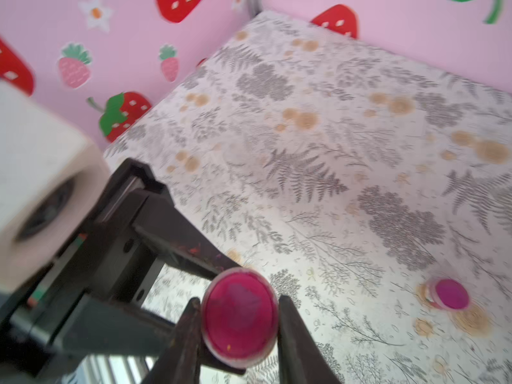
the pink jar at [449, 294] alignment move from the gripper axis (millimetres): right 253, down 133
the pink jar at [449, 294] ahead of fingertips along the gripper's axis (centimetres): 12
